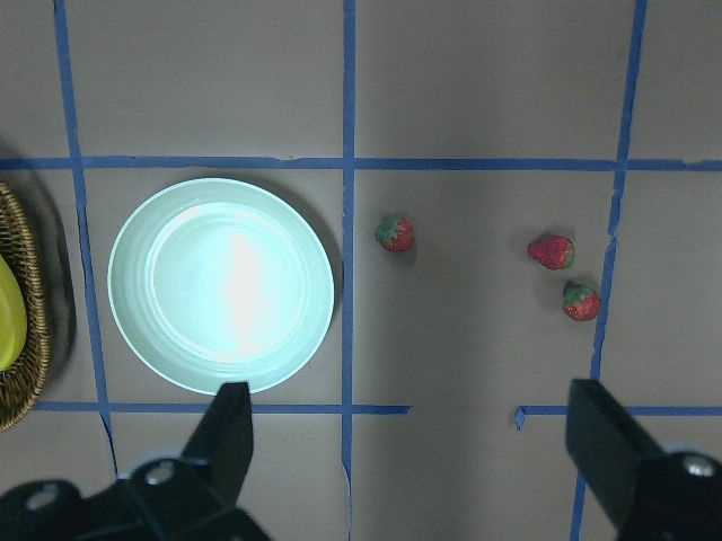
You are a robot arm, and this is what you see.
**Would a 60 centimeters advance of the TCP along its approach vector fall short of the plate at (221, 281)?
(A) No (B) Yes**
(A)

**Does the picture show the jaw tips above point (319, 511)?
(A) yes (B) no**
(A)

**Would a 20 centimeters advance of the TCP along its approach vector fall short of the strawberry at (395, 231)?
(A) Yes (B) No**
(A)

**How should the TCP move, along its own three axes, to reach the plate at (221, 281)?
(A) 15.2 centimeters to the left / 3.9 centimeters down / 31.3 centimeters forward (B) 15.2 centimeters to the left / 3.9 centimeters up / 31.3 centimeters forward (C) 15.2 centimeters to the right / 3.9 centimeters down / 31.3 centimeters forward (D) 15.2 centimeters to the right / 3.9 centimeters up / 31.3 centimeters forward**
(A)

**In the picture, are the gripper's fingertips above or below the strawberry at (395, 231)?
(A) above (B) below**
(B)

